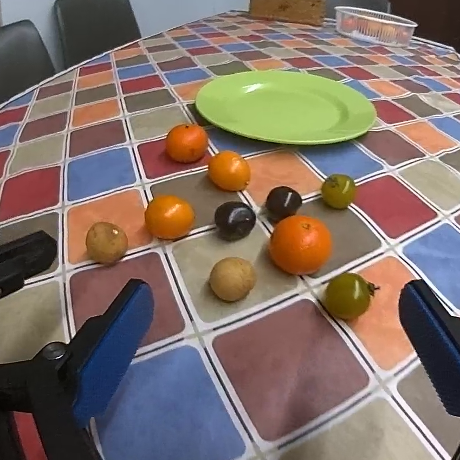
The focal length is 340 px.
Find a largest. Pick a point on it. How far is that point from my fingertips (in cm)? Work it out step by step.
Where the fingertips would meet: at (279, 278), depth ≈ 12.9 cm
Largest: at (300, 244), depth ≈ 19.8 cm
Forward = object depth − fingertip depth = 19.8 − 12.9 = 6.9 cm
Right of the fingertips ≈ 1.3 cm
Down from the fingertips ≈ -0.2 cm
Total distance = √(forward² + right² + down²) = √(6.9² + 1.3² + (-0.2)²) = 7.0 cm
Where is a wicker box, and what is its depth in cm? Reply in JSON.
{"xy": [286, 6], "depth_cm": 98.2}
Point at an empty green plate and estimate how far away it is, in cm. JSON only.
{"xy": [286, 105], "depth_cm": 42.0}
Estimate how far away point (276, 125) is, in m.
0.371
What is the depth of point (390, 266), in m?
0.223
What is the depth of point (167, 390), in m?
0.142
